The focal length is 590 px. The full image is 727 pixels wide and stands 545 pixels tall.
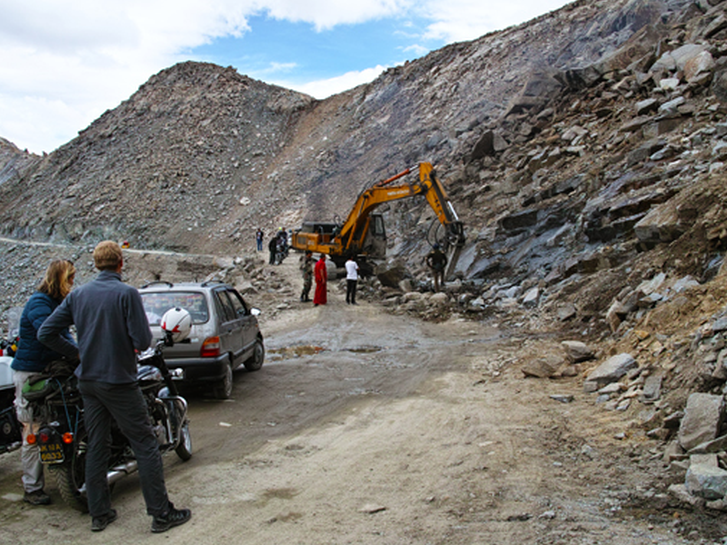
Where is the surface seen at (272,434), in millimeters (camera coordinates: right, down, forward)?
(-964, 1726, 6288)

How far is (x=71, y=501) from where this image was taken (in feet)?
14.1

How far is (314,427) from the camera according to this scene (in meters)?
6.58

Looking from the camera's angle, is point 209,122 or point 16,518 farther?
point 209,122

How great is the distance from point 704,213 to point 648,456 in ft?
23.2

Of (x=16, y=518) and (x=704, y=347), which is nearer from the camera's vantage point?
(x=16, y=518)

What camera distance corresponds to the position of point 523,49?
37339 millimetres

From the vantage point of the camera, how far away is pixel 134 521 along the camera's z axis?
4182 mm

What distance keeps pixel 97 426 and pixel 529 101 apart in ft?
78.2

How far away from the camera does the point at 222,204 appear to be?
45551 mm

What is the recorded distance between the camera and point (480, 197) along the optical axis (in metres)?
21.4

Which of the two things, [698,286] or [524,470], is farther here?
[698,286]

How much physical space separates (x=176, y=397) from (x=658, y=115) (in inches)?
637

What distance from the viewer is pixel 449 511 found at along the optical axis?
4.11m

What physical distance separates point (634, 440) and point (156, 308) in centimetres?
587

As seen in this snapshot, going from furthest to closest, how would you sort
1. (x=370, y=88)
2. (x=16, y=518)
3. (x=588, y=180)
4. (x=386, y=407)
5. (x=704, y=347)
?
1. (x=370, y=88)
2. (x=588, y=180)
3. (x=386, y=407)
4. (x=704, y=347)
5. (x=16, y=518)

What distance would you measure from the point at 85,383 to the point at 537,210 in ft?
49.6

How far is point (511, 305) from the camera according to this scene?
46.1 ft

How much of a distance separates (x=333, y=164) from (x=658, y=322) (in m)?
36.3

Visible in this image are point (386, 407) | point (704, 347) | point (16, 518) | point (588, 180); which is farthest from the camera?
point (588, 180)

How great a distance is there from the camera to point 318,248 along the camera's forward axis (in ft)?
70.7

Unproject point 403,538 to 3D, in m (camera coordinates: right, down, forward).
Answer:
(0.25, 1.67, 3.72)

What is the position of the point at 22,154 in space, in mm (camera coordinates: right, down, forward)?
(-43651, -15124, 74701)
